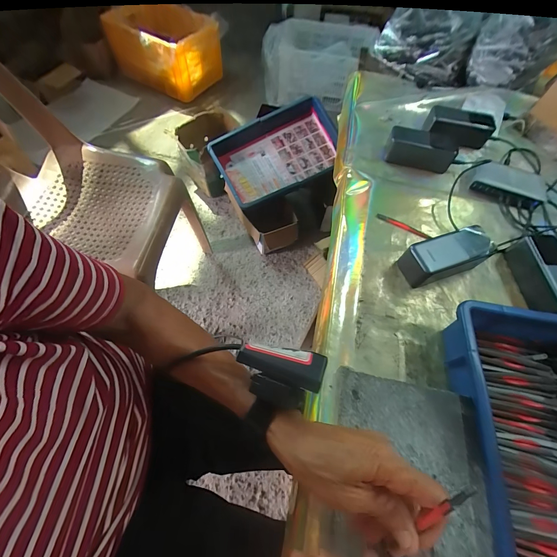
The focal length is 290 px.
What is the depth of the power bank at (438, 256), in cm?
44.8
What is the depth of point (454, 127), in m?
0.580
